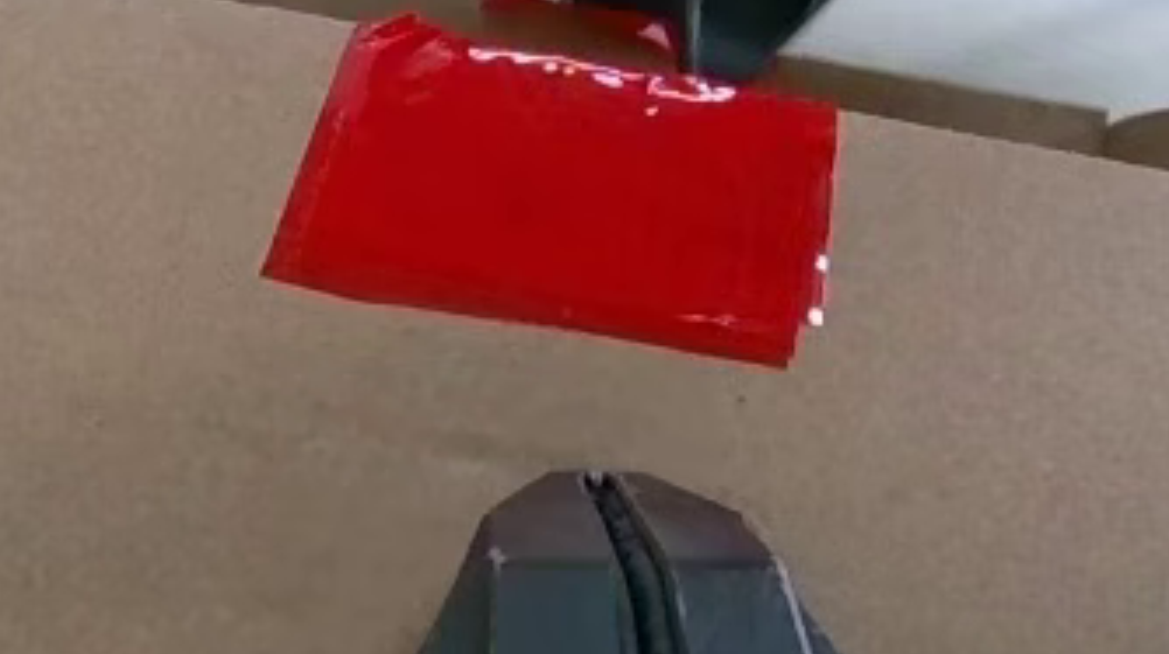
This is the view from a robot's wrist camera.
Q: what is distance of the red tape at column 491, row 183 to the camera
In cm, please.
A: 11.9
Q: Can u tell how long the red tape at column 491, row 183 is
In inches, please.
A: 1.8
